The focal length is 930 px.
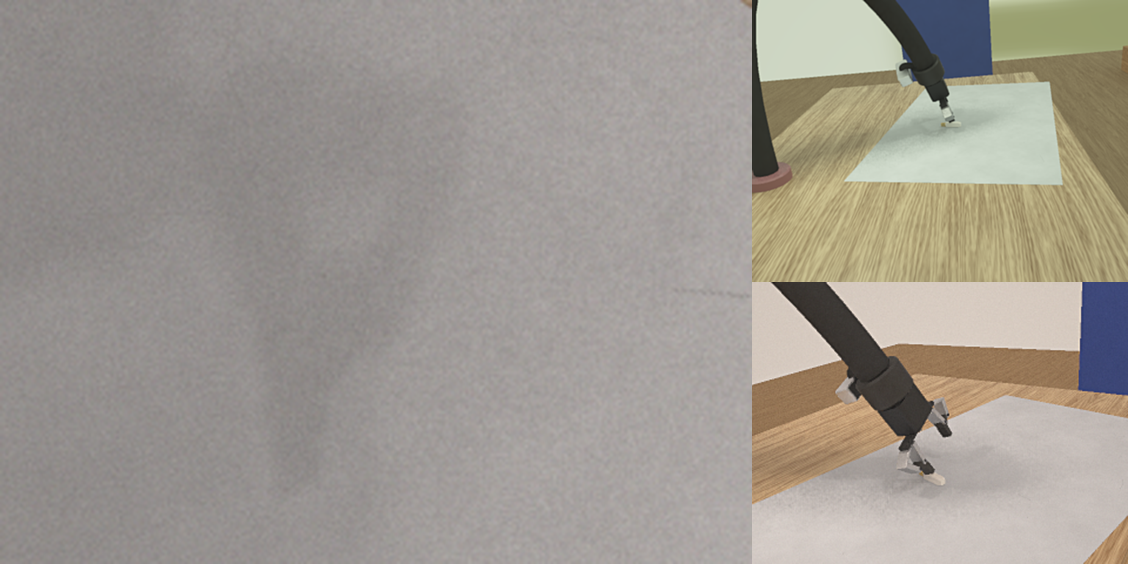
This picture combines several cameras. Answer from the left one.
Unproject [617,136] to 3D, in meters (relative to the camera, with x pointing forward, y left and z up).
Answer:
(0.184, -0.042, 0.025)

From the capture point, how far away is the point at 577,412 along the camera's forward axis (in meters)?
0.195

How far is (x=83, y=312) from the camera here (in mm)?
134

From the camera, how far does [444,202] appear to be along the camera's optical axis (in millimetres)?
166

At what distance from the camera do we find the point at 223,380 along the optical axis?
0.492 ft

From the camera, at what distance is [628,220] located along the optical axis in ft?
0.625

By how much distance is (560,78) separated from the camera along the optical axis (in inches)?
6.86

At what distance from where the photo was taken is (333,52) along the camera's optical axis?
0.489ft

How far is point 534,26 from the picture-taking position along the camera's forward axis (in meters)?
0.169

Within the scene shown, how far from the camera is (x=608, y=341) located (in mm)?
195
